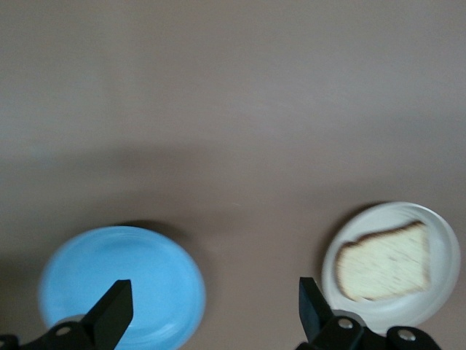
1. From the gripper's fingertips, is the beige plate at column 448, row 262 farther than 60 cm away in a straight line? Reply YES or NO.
NO.
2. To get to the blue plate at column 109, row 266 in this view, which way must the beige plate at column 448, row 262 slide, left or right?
Left.
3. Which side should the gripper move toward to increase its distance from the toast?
Left.
